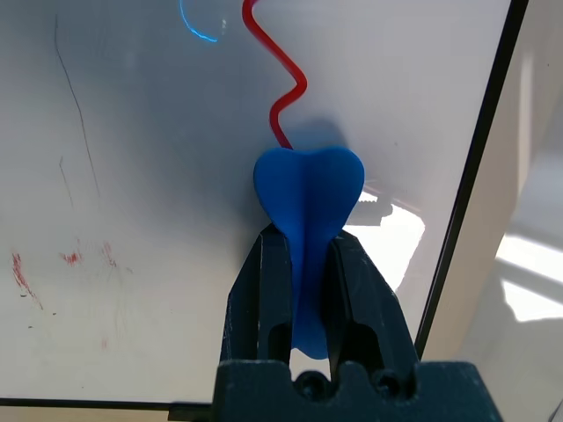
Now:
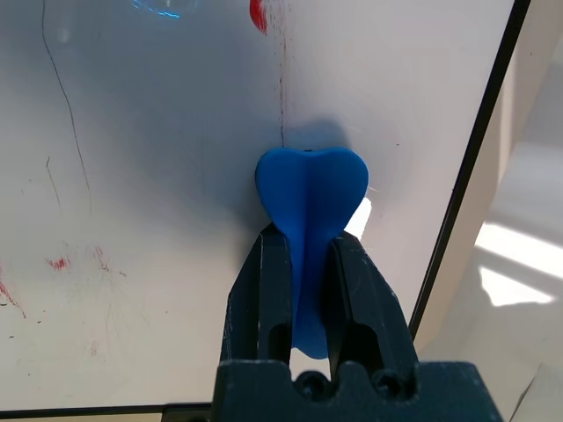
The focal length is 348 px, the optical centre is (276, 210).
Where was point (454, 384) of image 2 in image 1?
on the gripper
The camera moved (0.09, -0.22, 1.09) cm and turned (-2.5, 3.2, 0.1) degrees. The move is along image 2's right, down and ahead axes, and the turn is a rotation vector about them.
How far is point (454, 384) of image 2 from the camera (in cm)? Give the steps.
In image 1: it moves with the camera, so can't triangulate
Estimated depth ~ 6.2 cm
